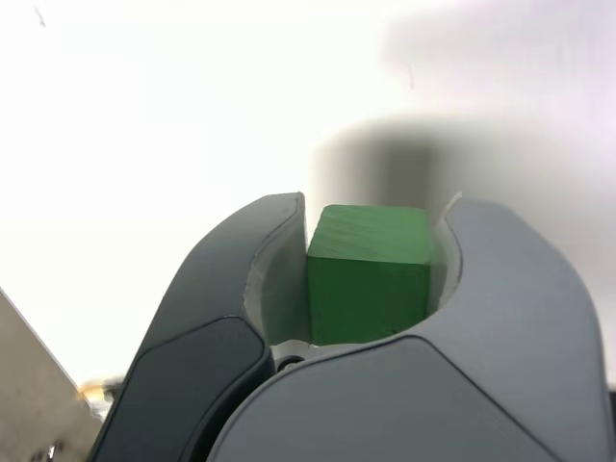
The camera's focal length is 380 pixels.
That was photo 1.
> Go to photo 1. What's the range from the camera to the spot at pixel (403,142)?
approx. 9 in
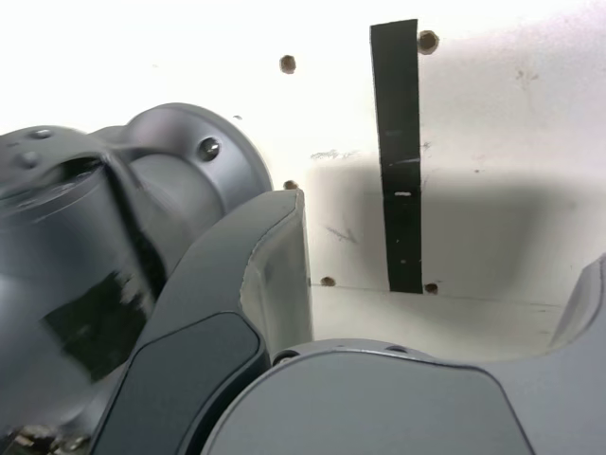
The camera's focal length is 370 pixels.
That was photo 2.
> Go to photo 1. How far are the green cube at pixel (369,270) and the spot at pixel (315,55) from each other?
approx. 6 in
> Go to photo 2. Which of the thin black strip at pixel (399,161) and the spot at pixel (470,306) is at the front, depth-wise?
the thin black strip at pixel (399,161)
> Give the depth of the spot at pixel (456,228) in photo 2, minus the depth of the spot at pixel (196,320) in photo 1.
5 in
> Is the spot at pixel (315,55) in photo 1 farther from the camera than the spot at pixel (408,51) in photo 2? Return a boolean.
true
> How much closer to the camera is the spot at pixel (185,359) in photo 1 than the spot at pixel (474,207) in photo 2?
5 in
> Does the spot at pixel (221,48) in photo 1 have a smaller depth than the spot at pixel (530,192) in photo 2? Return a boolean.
false
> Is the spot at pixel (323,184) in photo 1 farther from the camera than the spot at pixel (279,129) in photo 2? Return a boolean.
true
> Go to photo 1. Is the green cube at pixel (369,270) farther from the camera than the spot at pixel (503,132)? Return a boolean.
false
